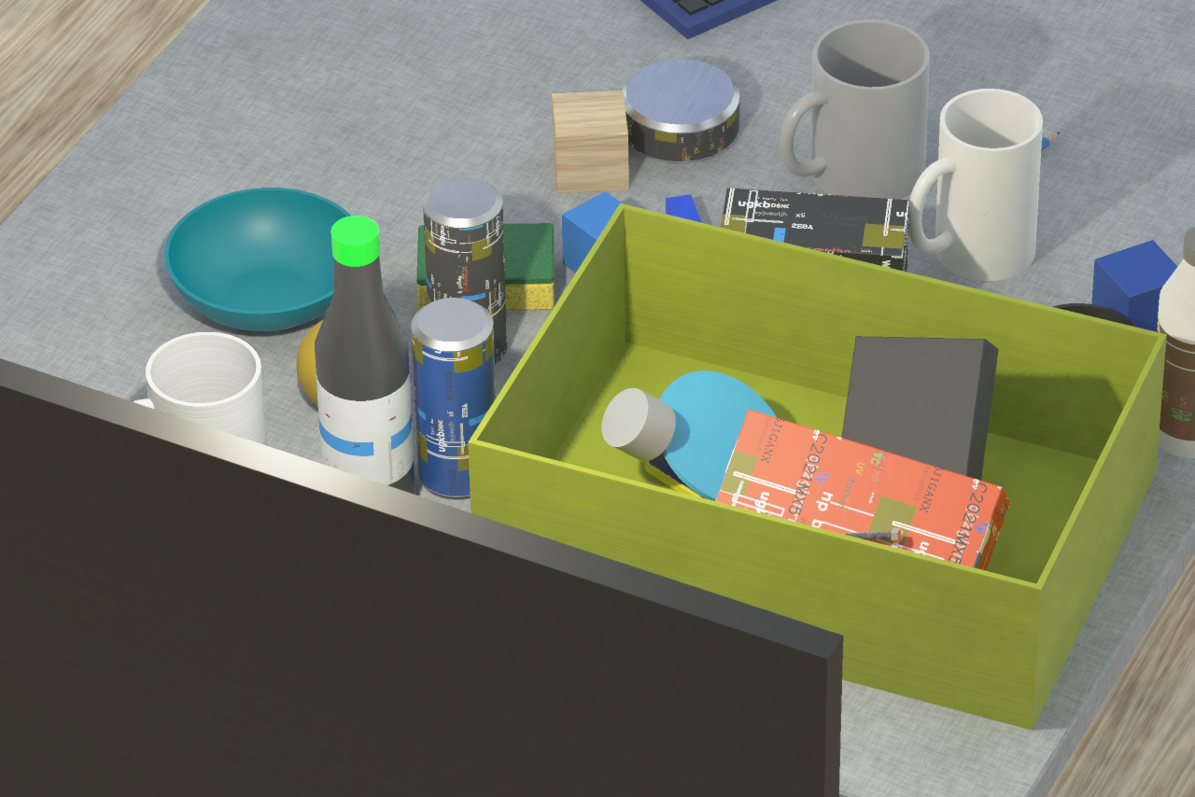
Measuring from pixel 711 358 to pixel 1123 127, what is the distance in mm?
398

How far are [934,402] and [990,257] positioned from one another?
287mm

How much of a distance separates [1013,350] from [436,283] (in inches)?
15.31

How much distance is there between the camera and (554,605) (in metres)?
2.74

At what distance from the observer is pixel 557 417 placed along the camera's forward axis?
3.39 meters

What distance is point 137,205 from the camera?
11.871 ft

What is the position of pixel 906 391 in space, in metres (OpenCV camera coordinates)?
(0.197, -0.004, 3.277)

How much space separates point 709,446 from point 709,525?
6.04 inches

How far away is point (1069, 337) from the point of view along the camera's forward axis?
333.8 cm

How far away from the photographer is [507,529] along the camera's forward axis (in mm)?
2745

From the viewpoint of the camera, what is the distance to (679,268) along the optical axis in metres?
3.43

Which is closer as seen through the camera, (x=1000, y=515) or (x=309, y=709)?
(x=309, y=709)

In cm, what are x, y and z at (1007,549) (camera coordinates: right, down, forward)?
(26.7, 9.8, 333.0)

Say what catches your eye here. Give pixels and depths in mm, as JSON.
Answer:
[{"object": "bottle", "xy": [363, 367], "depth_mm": 3261}]

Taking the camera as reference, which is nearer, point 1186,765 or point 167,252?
point 167,252

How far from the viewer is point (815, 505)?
324.3 cm

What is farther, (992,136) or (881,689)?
(992,136)

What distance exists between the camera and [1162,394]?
3379mm
